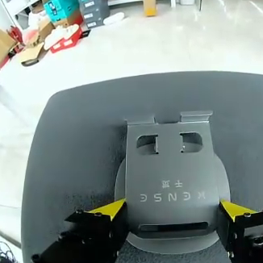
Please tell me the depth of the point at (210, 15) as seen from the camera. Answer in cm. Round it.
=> 142 centimetres
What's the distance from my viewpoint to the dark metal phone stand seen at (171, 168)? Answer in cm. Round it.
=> 10 centimetres
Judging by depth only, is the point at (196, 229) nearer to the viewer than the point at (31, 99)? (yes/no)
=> yes
